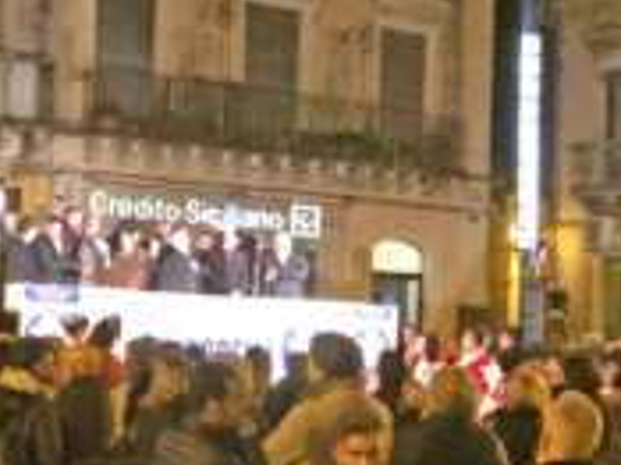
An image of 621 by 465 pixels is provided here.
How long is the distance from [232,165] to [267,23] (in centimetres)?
236

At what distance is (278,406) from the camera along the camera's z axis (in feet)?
28.3

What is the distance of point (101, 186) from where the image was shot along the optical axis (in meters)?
19.9

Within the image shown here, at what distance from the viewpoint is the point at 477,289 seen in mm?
24555

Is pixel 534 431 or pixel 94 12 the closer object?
pixel 534 431

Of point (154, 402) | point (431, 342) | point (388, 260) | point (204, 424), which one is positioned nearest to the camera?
point (204, 424)

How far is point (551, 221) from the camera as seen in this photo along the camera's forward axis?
28.2 metres

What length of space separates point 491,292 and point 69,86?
36.6 feet

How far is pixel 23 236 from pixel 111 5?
19.8 ft

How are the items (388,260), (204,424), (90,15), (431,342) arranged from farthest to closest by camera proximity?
(388,260)
(90,15)
(431,342)
(204,424)

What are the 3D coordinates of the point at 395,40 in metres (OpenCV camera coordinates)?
(1.34, -3.04, 23.53)

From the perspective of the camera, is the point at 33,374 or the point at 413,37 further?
the point at 413,37

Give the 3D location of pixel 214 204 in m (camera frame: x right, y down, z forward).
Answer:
(-1.38, -0.40, 21.05)

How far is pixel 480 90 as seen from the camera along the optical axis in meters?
24.5

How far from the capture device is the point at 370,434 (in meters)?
5.42

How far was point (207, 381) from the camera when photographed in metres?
5.60

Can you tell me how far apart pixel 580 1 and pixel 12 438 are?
76.1 ft

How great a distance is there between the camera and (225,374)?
18.4ft

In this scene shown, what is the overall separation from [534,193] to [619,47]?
10.1ft

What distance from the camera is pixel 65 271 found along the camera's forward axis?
1518 cm

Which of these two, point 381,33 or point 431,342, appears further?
point 381,33

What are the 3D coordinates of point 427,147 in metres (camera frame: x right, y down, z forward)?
(1.87, -1.36, 23.71)

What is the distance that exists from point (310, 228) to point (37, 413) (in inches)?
628
